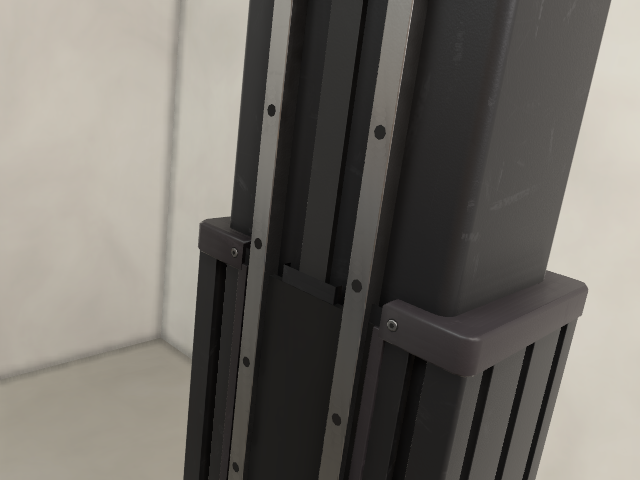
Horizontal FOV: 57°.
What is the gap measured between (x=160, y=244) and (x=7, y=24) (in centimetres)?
82.1

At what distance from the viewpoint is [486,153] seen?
7.96 inches

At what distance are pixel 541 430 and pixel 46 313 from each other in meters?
1.810

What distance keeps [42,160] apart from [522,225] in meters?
1.707

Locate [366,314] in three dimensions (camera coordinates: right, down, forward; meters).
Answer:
(0.018, 0.029, 0.232)

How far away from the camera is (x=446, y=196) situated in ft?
0.687

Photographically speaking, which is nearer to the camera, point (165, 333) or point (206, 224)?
point (206, 224)

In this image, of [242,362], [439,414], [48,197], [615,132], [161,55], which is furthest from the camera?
[161,55]

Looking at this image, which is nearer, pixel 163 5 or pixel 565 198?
pixel 565 198

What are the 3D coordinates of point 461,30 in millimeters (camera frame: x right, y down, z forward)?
(48, -70, 198)

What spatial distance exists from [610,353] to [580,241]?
0.212m

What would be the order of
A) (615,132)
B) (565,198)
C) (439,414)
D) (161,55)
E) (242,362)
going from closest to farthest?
(439,414) → (242,362) → (615,132) → (565,198) → (161,55)

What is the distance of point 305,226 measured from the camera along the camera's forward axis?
0.839 ft

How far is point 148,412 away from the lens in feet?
5.616

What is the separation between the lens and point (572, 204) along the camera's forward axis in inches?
43.30

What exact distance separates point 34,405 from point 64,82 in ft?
3.019

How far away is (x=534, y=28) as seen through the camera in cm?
20.2

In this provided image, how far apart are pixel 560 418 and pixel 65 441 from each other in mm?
1213

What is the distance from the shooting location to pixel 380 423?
0.237 metres

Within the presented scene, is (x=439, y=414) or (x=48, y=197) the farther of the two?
(x=48, y=197)

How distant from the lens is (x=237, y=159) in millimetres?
287

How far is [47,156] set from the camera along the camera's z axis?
1.695 metres

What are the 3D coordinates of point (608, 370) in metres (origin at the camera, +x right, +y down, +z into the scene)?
(0.532, 0.241, 1.089)
